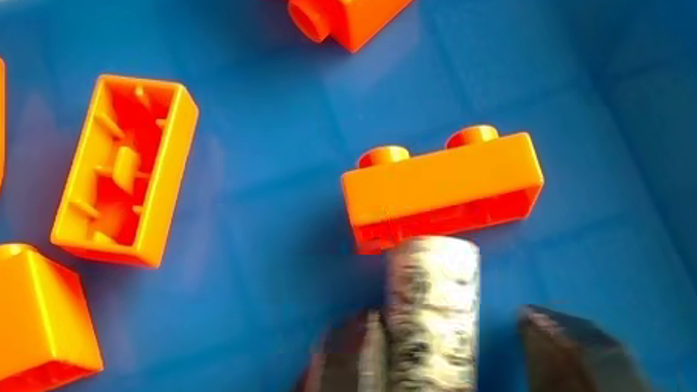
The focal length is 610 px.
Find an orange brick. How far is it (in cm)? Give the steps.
Position in the image: (443, 187)
Edges: (345, 208), (539, 162)
Size in pixels = √((539 − 345)² + (208 − 162)²) = 199 px
Real size ≈ 3.1 cm
Depth = focal length × real size ÷ size in pixels = 610 × 3.1 ÷ 199 = 9.5 cm
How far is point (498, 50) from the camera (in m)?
0.113
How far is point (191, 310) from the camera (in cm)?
10.3
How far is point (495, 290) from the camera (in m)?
0.104
